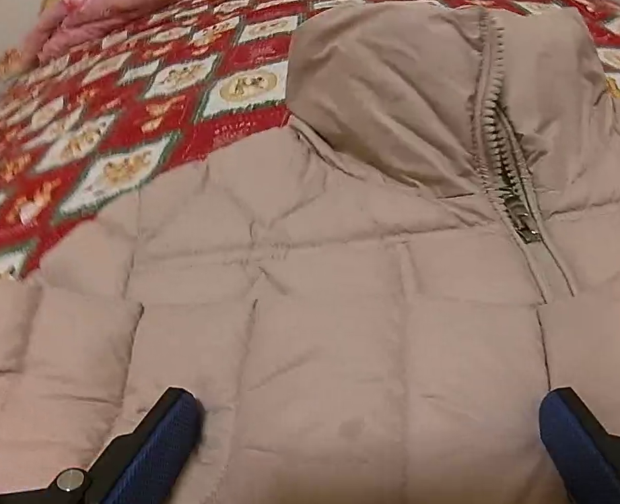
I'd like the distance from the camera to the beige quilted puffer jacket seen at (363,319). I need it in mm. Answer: 130
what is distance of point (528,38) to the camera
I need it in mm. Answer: 171
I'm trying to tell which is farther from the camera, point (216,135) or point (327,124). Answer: point (216,135)
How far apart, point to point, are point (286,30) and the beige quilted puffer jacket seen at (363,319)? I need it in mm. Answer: 428
